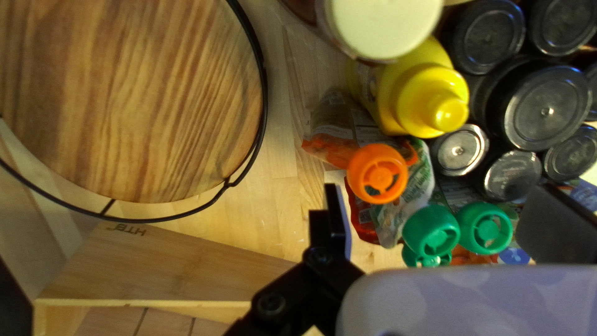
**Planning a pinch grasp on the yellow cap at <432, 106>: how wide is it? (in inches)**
1.4 in

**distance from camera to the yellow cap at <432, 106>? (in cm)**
16.7 cm

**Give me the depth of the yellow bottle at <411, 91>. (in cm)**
17.8 cm

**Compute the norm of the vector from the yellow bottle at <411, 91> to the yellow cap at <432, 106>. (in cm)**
1.7 cm

